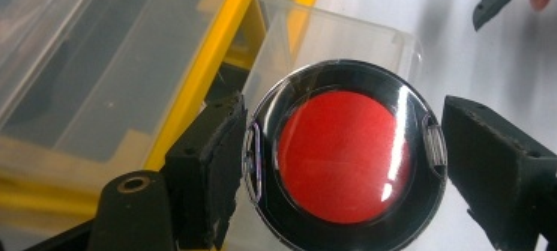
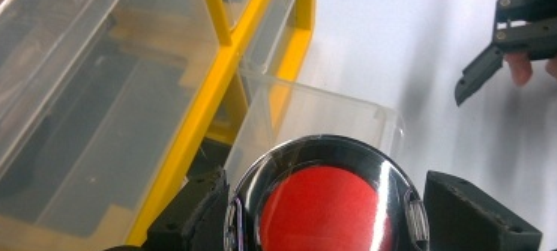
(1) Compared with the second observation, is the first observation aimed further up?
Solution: No.
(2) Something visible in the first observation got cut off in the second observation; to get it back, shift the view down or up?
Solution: Down.
